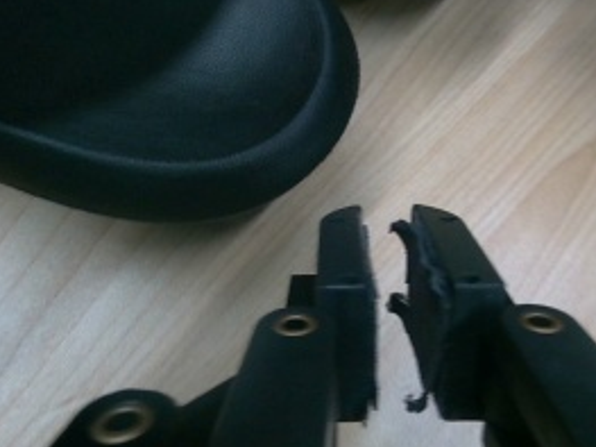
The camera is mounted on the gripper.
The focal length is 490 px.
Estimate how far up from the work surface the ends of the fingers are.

The fingertips are 3.4 cm off the work surface.

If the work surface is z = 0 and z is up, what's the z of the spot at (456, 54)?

Relative to the work surface, the height of the spot at (456, 54) is 0.0 cm.

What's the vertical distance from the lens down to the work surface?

The camera is 13.5 cm above the work surface.

